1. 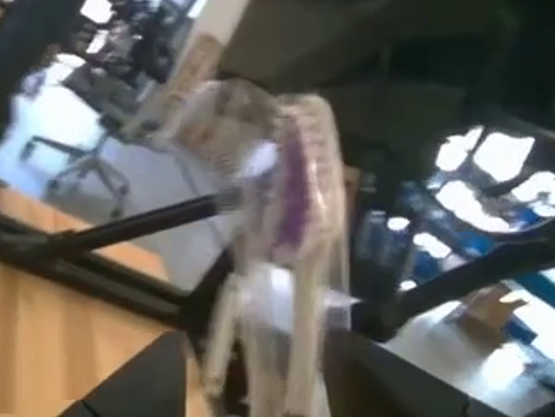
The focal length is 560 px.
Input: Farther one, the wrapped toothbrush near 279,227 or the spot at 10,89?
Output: The spot at 10,89.
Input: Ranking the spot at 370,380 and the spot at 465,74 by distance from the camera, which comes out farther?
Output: The spot at 465,74.
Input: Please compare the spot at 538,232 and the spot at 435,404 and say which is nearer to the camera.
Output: The spot at 435,404.
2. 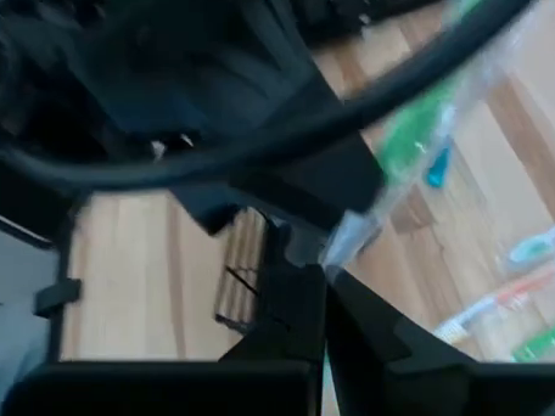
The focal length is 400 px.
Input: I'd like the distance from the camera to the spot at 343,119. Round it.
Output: 10 cm.
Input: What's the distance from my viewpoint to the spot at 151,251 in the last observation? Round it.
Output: 44 cm.
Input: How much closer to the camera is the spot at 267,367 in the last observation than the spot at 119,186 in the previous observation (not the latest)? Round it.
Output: 316 cm.
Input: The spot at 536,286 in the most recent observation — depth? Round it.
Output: 31 cm.
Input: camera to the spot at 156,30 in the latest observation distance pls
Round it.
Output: 10 cm.
